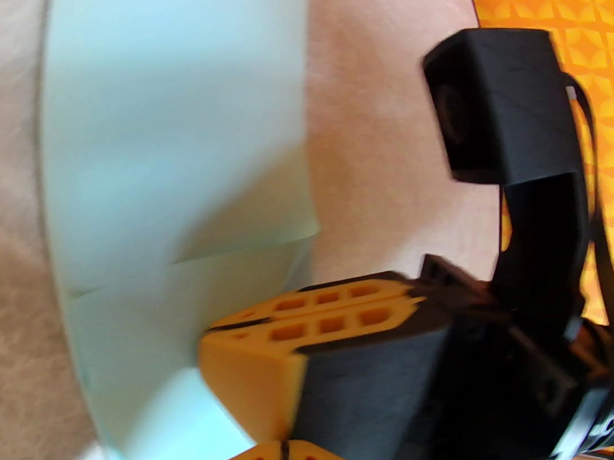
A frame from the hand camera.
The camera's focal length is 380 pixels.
> What forward advance puts the fingertips level with the paper sheet at <180, 205>, in cm?
The paper sheet at <180, 205> is 4.1 cm ahead.
> lateral delta fingertips to the paper sheet at <180, 205>
(Unit: cm)
Just about 1.9 cm to the left.
> To aim straight at the paper sheet at <180, 205>, how far up or down in the gripper's own frame should the gripper travel, in cm?
Jog 5.0 cm up.
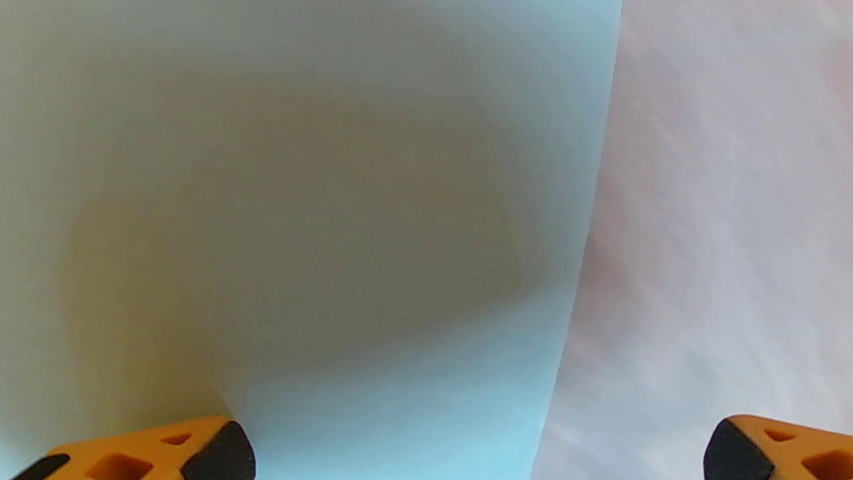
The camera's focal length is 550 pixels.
> What forward advance puts the fingertips level with the paper at <282, 24>, in cm?
The paper at <282, 24> is 4.0 cm ahead.
> lateral delta fingertips to the paper at <282, 24>
(Unit: cm)
Just about 2.7 cm to the left.
> To aim straight at the paper at <282, 24>, how far up or down in the gripper's own frame should the gripper travel, in cm?
Jog 6.4 cm up.
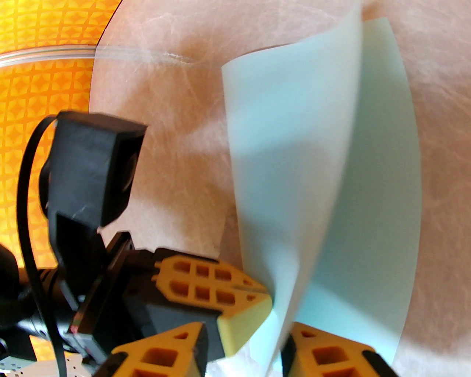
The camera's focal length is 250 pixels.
> What forward advance puts the fingertips level with the paper at <358, 292>, in cm?
The paper at <358, 292> is 0.8 cm ahead.
> lateral delta fingertips to the paper at <358, 292>
(Unit: cm)
Just about 5.2 cm to the right.
> To aim straight at the paper at <358, 292>, how far up or down in the gripper's own frame should the gripper travel, in cm?
Jog 0.6 cm up.
